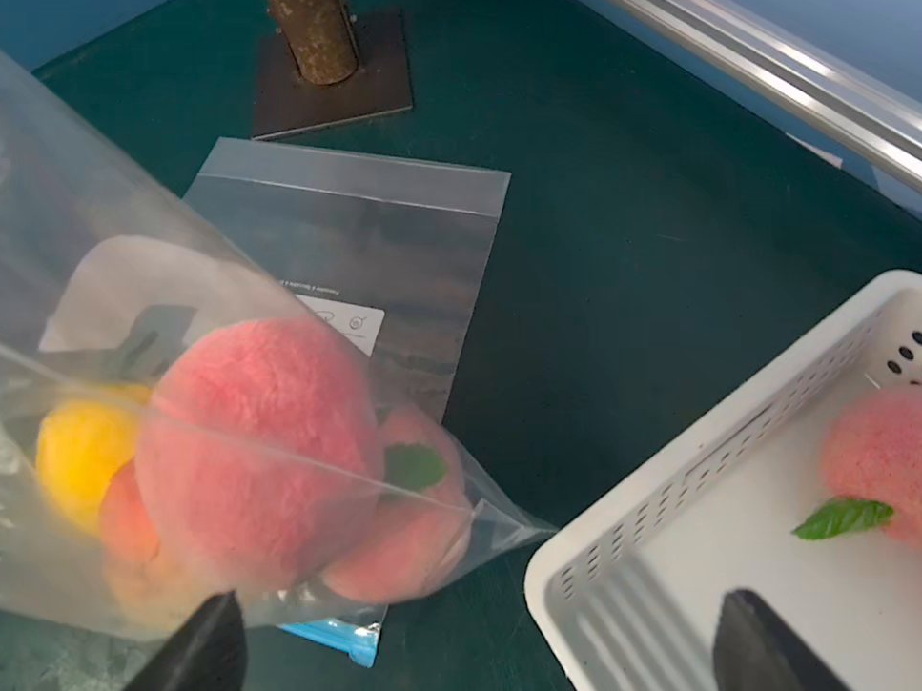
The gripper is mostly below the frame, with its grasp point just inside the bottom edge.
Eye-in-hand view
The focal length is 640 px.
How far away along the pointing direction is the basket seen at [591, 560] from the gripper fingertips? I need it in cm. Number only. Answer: 15.3
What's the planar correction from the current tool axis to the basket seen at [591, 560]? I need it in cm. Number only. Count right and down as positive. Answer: (5.7, 16.0)
